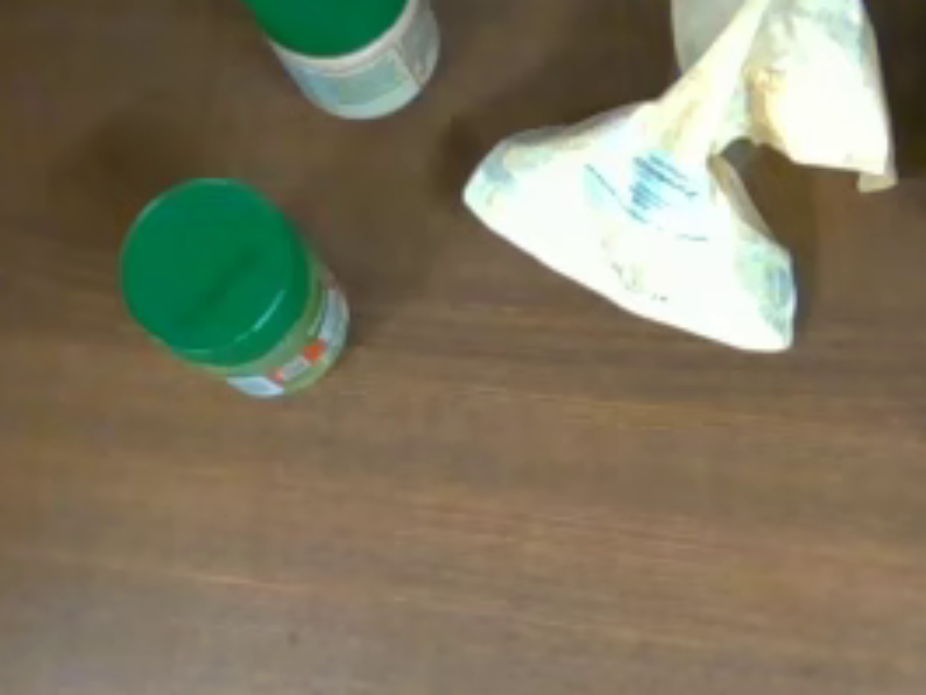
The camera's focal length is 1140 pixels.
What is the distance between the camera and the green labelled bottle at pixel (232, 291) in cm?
41.1 cm
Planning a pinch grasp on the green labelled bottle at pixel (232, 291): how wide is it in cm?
6.2 cm
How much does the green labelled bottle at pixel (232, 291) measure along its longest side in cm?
9.1 cm
